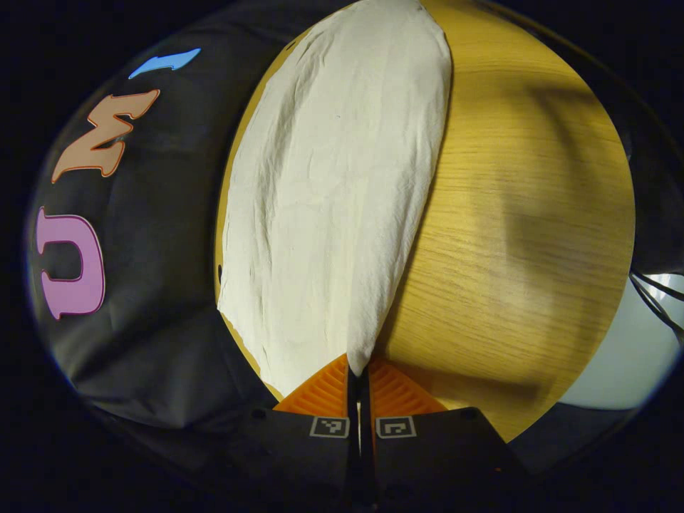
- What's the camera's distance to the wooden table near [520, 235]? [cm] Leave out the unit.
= 7.1
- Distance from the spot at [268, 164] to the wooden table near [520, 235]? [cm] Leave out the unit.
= 25.1
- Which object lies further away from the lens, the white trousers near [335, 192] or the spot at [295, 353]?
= spot at [295, 353]
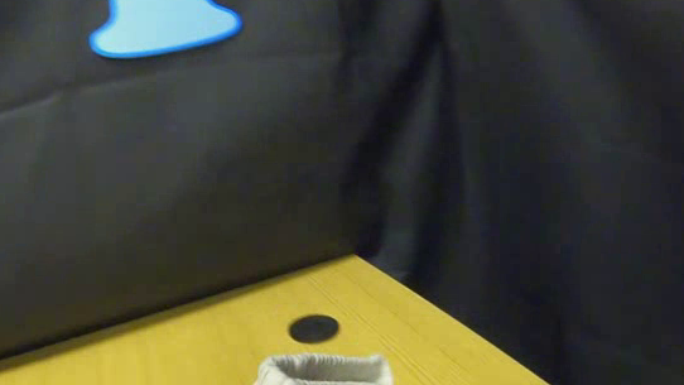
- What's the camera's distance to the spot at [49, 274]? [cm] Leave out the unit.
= 37.0
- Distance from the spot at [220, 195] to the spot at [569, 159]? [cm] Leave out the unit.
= 56.1
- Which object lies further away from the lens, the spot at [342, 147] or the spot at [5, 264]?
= spot at [342, 147]
